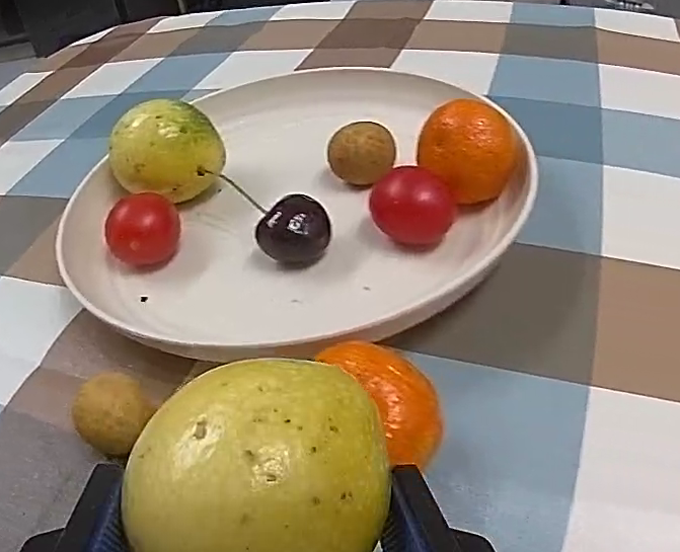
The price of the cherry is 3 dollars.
Input: Which has the larger distance to the camera, the dark cherry at (291, 232) or the point at (214, 225)?
Output: point at (214, 225)
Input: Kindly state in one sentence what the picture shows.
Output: The picture shows a gripper at a yellow-green fruit in front of a plate of assorted small fruits on a checked tablecloth.
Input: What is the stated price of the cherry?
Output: 3 dollars
Input: which of the yellow-green round fruit at (253, 490) and the cream plate at (468, 278) does the camera see from farther away
Output: cream plate
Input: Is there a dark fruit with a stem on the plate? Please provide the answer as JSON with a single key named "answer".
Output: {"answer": "yes"}
Input: How far back from the lens is the point at (83, 168)? Answer in cm. Just the number.
Output: 33.7
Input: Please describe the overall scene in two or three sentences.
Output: A pale plate holding several small round fruits, including red, orange, brown, yellow-green and dark ones, rests on a checked cloth. In the foreground, a gripper is positioned around a yellow-green fruit. An orange fruit and a small brown round item also lie on the cloth outside the plate.
